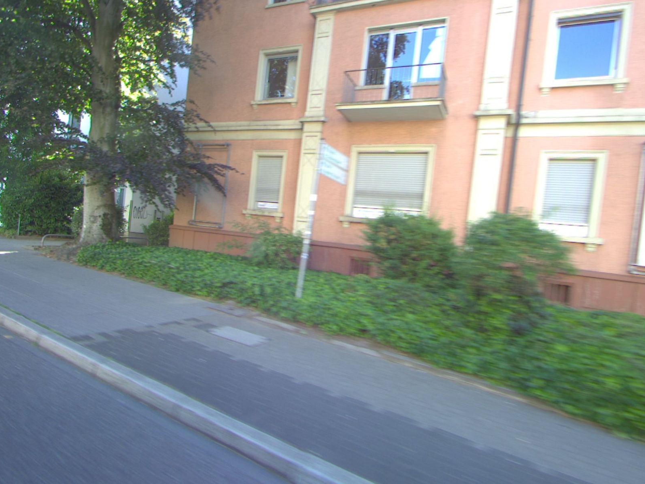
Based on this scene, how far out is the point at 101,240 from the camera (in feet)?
39.3

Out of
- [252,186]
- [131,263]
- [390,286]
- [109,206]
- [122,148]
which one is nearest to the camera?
[390,286]

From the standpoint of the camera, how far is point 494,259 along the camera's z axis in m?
5.05

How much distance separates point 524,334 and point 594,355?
3.69 feet

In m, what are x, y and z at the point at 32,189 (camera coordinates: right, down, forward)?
(-13.04, -2.26, 17.29)

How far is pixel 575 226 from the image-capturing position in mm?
10335

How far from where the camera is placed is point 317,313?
6.26 metres

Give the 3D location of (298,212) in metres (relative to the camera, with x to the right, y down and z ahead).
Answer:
(-0.77, -0.88, 12.35)

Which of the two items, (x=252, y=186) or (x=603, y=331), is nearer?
(x=603, y=331)

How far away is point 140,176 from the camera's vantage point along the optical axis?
11.0 m

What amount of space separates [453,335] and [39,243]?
17914 mm

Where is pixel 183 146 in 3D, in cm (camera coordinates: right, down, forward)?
(-434, -286, 1226)

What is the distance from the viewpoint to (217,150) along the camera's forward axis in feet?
46.9

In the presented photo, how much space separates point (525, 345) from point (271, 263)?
263 inches

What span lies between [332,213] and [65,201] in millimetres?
13821

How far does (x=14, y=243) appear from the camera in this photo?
51.4 ft

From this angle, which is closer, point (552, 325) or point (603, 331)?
point (603, 331)

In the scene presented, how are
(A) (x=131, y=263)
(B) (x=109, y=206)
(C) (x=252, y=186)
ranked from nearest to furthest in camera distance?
1. (A) (x=131, y=263)
2. (B) (x=109, y=206)
3. (C) (x=252, y=186)

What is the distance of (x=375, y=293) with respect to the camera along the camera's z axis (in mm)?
6811

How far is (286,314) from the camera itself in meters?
6.52

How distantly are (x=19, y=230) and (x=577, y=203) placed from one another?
21.3m

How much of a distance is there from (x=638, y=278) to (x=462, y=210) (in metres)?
4.12

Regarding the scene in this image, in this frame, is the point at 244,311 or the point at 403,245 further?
the point at 403,245
